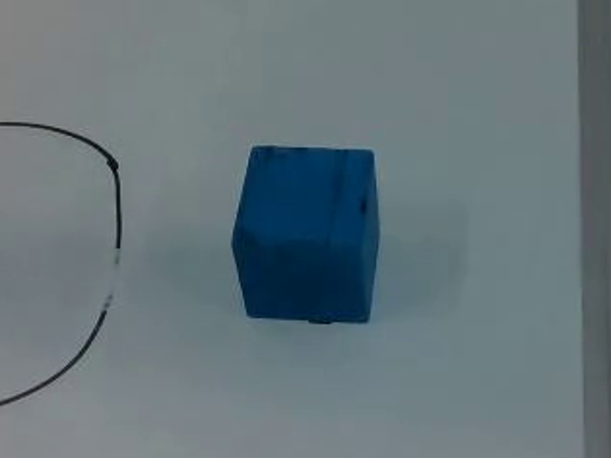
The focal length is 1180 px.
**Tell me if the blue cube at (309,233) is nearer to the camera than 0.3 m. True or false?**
False.

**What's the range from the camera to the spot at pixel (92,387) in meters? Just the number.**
0.461

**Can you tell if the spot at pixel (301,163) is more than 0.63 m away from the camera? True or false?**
False.

